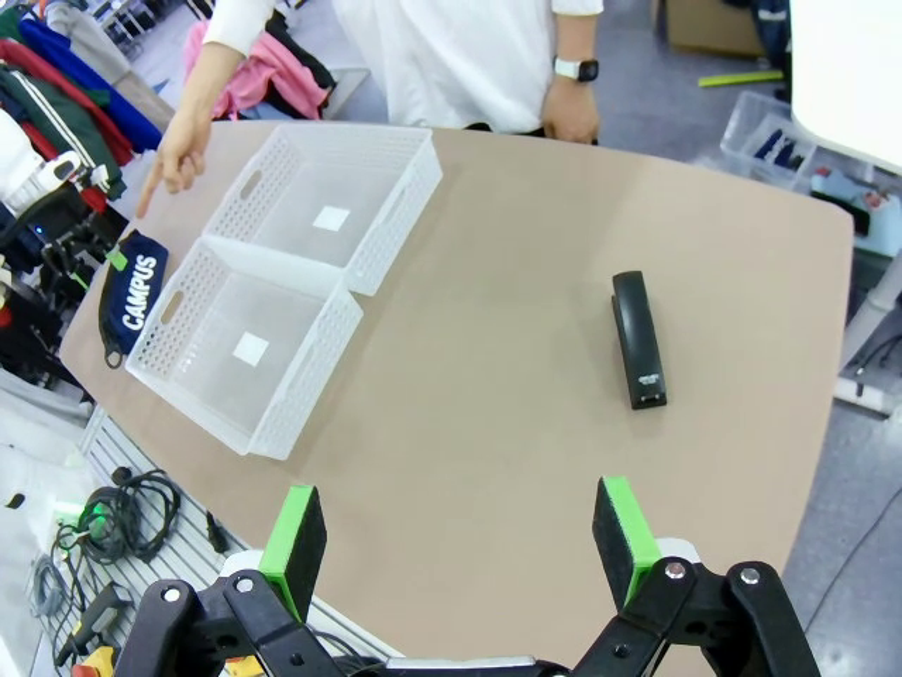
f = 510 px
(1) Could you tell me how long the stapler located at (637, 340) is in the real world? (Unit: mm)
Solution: 119 millimetres
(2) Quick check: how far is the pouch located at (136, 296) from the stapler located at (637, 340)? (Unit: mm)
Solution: 741 millimetres
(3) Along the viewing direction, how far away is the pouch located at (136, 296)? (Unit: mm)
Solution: 720 millimetres
